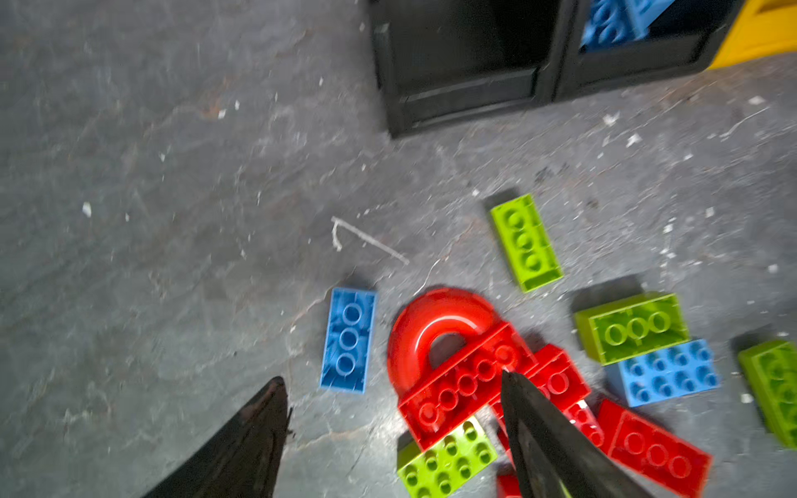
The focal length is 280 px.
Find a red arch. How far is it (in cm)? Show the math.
Pixel: (449, 310)
Edges: (387, 365), (477, 295)
Size in the image = sqrt((477 - 387)^2 + (365 - 295)^2) = 114 px
Physical size: about 8.4 cm
Distance = focal length * physical size / size in the image = 280 * 8.4 / 114 = 20.6 cm
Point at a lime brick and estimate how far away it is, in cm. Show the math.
Pixel: (519, 225)
Edges: (505, 251), (546, 234)
Size in the image = sqrt((546 - 505)^2 + (251 - 234)^2) = 44 px
Physical size: about 3.4 cm
Distance = focal length * physical size / size in the image = 280 * 3.4 / 44 = 21.6 cm
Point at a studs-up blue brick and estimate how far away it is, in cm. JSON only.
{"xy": [671, 372], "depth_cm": 19.6}
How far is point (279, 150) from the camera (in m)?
0.23
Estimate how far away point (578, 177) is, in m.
0.23
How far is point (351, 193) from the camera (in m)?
0.23
